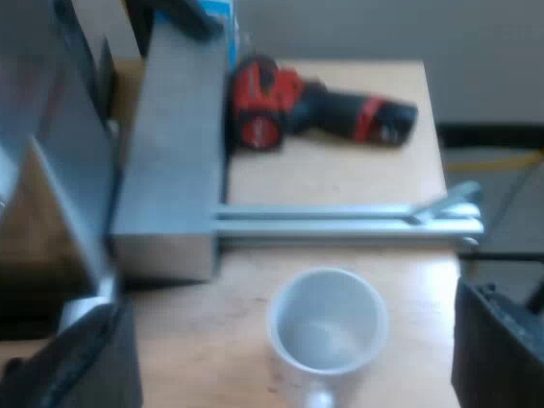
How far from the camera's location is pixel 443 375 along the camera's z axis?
47.5cm

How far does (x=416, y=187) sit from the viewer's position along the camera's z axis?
590 millimetres

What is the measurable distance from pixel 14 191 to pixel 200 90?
24.2cm

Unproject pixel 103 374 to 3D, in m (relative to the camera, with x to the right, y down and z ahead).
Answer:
(-0.026, 0.026, 0.090)

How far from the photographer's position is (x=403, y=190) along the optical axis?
58.8cm

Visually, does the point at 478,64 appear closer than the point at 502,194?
Yes

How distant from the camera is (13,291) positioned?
1.479ft

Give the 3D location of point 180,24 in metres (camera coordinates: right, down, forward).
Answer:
(-0.093, -0.183, 0.607)

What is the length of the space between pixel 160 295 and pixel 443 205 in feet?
0.877

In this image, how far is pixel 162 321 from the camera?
506 mm

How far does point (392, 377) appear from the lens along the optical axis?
47.4 centimetres

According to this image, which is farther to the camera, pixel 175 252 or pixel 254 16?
pixel 254 16

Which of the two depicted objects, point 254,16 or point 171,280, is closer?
point 171,280

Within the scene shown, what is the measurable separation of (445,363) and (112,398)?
17.07 inches

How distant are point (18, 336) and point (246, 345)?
6.86 inches

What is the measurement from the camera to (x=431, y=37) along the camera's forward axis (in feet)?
4.155

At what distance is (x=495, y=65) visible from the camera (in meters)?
1.320
